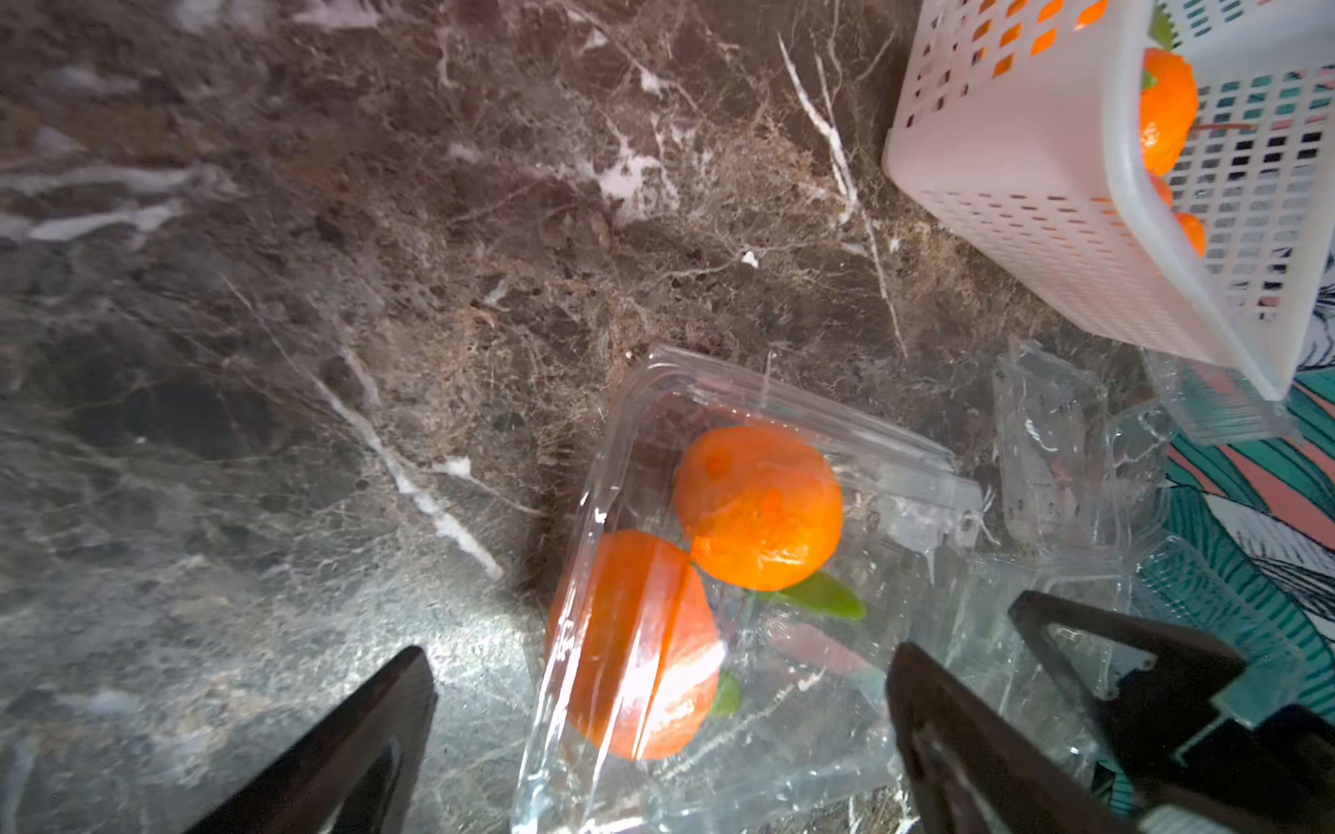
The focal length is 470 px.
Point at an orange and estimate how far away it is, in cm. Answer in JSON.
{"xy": [758, 499], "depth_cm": 15.1}
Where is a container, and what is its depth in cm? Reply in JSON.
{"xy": [795, 742], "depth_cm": 26.8}
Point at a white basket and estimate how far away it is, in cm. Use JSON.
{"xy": [1012, 146], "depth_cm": 17.1}
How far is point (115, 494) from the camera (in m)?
0.117
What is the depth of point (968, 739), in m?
0.072
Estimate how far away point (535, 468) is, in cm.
17.0
